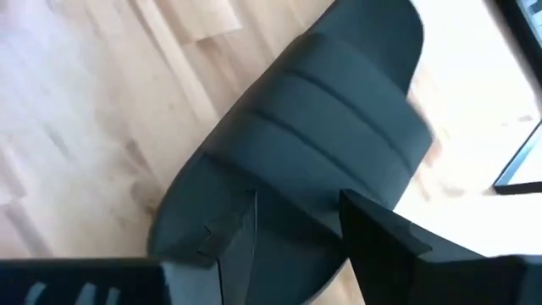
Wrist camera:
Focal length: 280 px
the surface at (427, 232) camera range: 7.0 cm
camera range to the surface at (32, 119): 11.8 cm
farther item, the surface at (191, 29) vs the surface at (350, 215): the surface at (191, 29)
